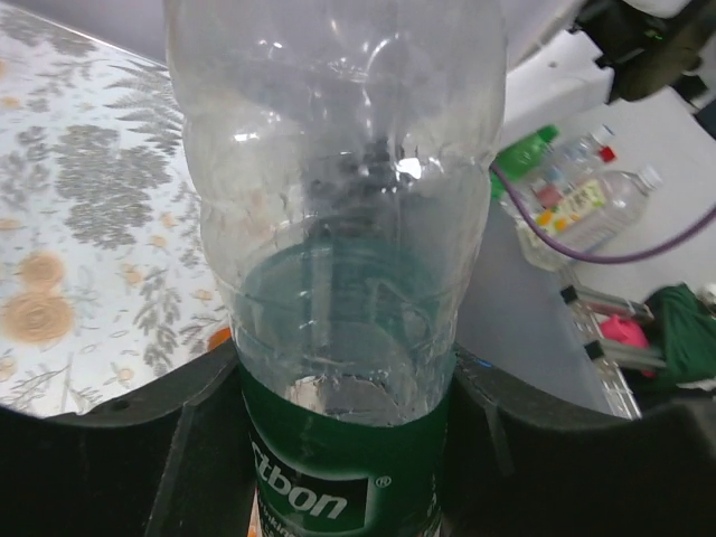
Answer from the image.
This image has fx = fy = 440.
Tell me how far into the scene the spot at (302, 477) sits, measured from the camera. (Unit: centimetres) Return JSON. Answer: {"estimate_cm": 9.1}
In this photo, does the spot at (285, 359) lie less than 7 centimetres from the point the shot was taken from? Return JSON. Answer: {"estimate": false}
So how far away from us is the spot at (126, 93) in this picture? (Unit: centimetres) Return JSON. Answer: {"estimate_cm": 49.9}
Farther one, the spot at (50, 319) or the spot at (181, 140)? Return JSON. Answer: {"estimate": "spot at (181, 140)"}
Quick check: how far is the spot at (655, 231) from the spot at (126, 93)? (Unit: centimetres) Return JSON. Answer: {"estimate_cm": 226.8}
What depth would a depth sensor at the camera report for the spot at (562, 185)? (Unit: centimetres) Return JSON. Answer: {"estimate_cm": 80.1}
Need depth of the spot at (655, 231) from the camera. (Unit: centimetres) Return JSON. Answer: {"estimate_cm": 202.2}
